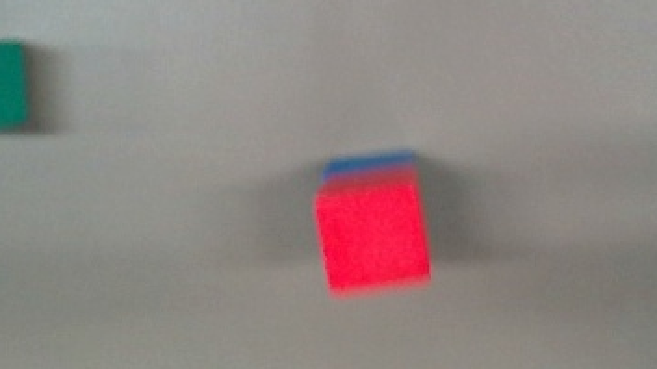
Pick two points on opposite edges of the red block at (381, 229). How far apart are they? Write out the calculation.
Actual span ≈ 4.9 cm
Endpoints: (321, 237), (424, 224)
Span in the image = sqrt((424 - 321)^2 + (237 - 224)^2) = 104 px
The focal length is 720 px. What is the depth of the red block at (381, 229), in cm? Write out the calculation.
Distance from the camera = focal length * actual span / span in the image = 720 * 4.9 / 104 = 33.9 cm
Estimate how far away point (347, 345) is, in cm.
45.0
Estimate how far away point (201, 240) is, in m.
0.44
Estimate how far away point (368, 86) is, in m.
0.43
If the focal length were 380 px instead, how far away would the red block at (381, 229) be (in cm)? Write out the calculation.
Distance from the camera = focal length * actual span / span in the image = 380 * 4.9 / 104 = 17.9 cm
